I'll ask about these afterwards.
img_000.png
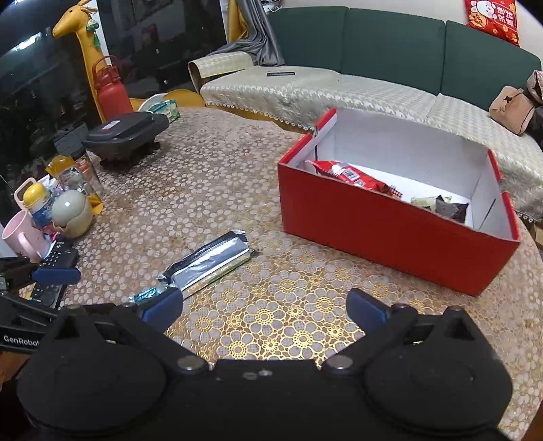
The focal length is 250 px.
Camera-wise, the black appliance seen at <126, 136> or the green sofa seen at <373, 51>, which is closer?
The black appliance

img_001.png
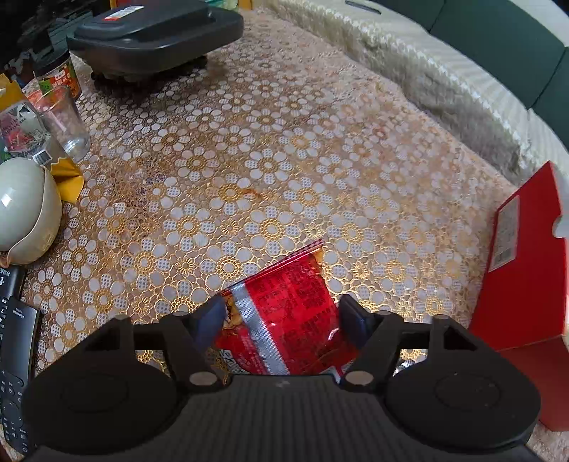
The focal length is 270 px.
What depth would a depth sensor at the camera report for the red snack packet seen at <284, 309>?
13.8 centimetres

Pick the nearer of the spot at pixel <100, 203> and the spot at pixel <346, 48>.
The spot at pixel <100, 203>

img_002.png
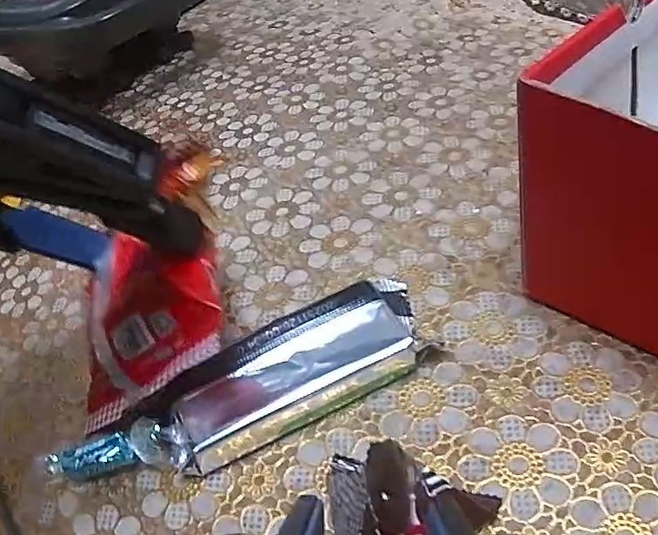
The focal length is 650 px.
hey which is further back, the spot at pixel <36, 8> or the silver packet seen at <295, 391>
The spot at pixel <36, 8>

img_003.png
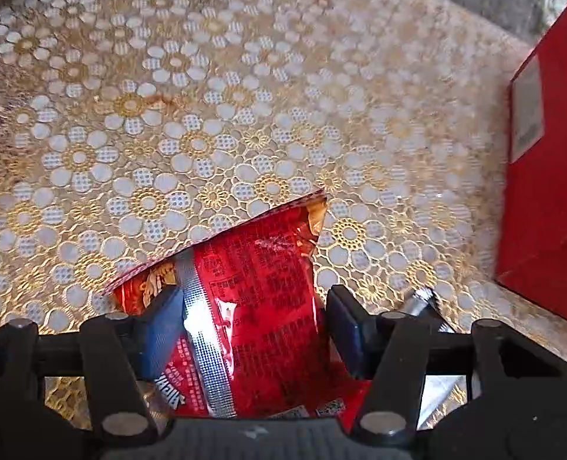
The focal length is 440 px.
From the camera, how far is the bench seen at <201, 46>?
27.1 centimetres

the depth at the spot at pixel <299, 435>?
6.4 centimetres

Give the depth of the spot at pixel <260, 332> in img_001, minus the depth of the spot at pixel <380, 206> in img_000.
-8.8 centimetres

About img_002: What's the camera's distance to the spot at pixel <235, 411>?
24.4 centimetres

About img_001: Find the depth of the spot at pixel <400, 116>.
30.6 centimetres

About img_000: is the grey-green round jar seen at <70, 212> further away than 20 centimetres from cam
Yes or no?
Yes

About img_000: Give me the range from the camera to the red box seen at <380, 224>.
23.6 centimetres

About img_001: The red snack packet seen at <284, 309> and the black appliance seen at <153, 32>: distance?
28.8 centimetres

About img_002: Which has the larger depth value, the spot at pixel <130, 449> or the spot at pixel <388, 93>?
The spot at pixel <388, 93>

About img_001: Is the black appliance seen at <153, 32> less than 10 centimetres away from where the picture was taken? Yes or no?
No

